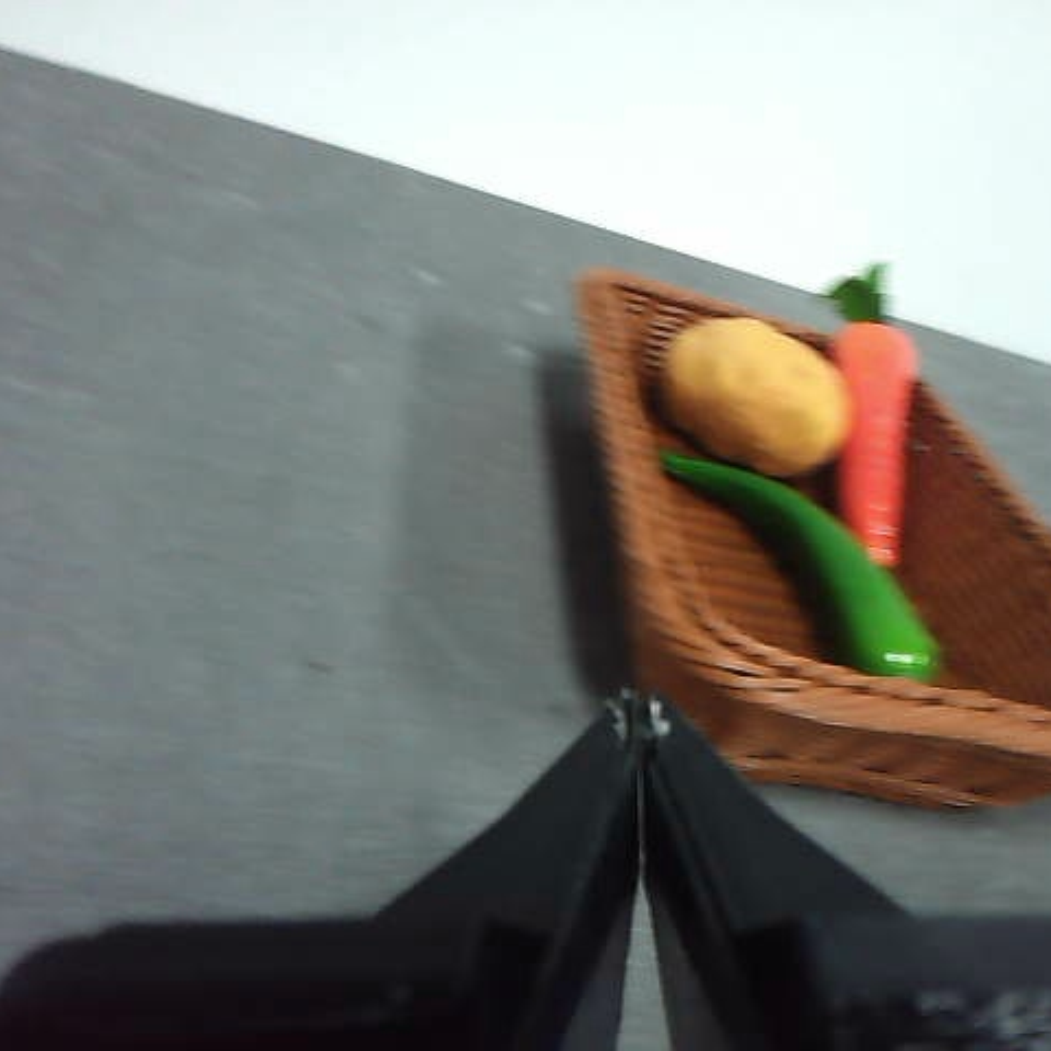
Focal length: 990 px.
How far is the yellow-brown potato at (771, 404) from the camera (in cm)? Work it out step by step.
Physical span ≈ 9.3 cm
Endpoints: (666, 352), (844, 441)
Span in the image = √((844 − 666)² + (441 − 352)²) = 199 px
Depth = focal length × physical span ÷ span in the image = 990 × 9.3 ÷ 199 = 46.3 cm
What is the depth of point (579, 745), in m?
0.113
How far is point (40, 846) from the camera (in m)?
0.219
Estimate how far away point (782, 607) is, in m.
0.387
